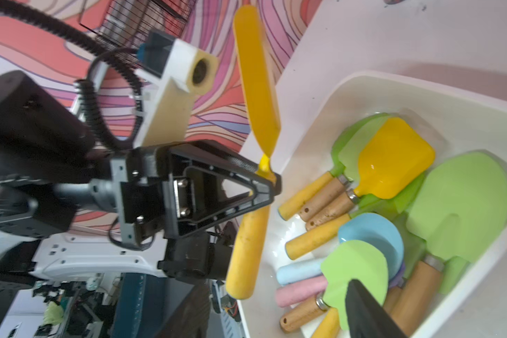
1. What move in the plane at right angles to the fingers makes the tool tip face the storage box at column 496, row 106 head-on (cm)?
Approximately 17.0cm right and 4.1cm up.
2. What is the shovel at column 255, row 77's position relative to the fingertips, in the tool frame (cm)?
1.5cm left, 6.5cm up and 9.5cm forward to reach the shovel at column 255, row 77.
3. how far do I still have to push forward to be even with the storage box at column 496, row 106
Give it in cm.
Approx. 11.8cm.
